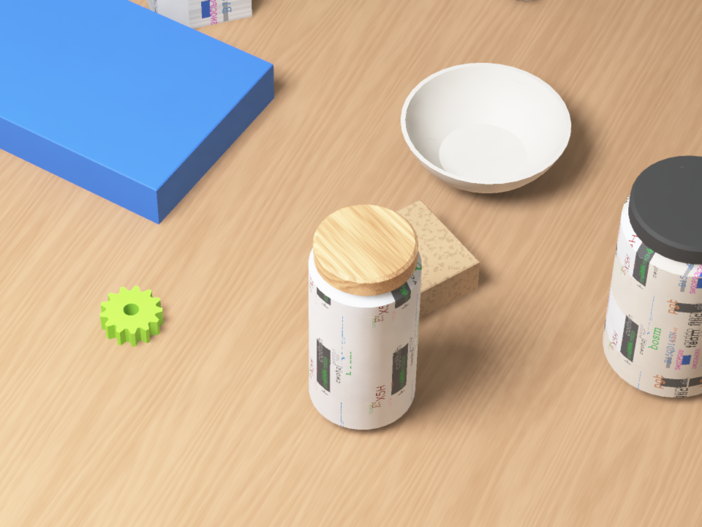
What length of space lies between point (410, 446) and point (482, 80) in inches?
11.64

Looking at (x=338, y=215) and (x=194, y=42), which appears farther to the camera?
(x=194, y=42)

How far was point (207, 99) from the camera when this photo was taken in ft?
4.954

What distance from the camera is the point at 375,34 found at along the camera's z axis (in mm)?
1603

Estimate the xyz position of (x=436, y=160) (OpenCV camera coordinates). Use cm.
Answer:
(5.8, -6.9, 151.4)

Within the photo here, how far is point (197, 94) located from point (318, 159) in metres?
0.092

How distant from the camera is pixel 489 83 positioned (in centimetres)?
153.6

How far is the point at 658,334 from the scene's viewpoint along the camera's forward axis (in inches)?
52.91

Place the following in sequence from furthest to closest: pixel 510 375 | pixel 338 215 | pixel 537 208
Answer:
pixel 537 208 > pixel 510 375 > pixel 338 215

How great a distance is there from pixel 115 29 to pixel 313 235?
212 mm

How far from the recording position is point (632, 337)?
4.463 feet

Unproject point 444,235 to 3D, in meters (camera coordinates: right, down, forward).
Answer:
(0.060, -0.018, 1.443)

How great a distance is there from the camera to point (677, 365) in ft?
4.464

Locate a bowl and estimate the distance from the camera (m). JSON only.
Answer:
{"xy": [485, 126], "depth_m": 1.538}

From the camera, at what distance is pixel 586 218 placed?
1489mm

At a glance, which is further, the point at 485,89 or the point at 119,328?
the point at 485,89

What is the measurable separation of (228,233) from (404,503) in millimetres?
240

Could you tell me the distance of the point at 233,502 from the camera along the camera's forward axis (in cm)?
133.6
